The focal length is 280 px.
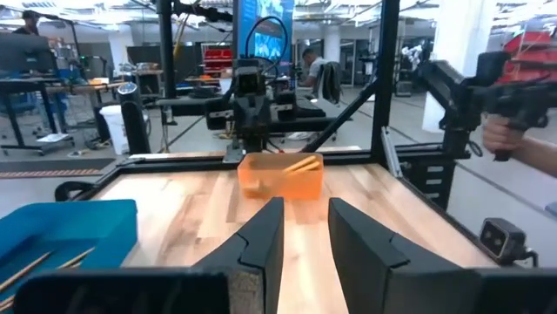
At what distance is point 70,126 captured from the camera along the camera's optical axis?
4306 millimetres

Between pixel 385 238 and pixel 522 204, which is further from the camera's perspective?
pixel 522 204

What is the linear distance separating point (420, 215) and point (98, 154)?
401.9 cm

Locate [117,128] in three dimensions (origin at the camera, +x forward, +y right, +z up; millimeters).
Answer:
(3402, -1982, 375)

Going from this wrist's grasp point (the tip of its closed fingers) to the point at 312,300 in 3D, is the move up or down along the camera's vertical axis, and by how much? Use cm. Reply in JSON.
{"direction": "down", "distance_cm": 15.6}

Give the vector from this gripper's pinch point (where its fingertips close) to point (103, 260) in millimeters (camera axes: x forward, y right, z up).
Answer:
(257, -244, -113)

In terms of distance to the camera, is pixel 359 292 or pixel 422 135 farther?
pixel 422 135

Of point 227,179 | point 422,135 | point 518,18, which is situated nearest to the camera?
point 227,179

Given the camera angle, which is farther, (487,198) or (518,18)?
(518,18)

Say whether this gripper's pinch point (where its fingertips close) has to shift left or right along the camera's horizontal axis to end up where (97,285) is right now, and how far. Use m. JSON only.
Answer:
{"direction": "left", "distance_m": 0.033}

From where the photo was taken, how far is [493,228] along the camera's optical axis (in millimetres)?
404

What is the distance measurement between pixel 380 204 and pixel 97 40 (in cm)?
579.5

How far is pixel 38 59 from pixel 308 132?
13.985 ft

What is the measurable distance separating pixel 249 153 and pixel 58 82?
4.49 m

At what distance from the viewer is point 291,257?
429 millimetres

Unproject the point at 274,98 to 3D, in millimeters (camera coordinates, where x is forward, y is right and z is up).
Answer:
(594, -14, 127)

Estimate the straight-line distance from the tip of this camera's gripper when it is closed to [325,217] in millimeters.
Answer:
442

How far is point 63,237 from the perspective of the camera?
1.567ft

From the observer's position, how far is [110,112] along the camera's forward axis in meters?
3.32

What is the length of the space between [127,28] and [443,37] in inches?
198.92

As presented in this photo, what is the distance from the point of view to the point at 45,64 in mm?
3697

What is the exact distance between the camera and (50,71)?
12.373ft

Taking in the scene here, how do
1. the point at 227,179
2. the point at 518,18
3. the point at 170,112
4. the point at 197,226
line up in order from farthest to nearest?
the point at 518,18
the point at 170,112
the point at 227,179
the point at 197,226

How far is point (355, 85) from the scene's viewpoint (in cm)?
537.4

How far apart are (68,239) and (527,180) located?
11.763 feet

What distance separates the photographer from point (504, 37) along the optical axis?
14.348ft

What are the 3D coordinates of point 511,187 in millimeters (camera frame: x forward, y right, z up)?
(2584, 2135, -263)
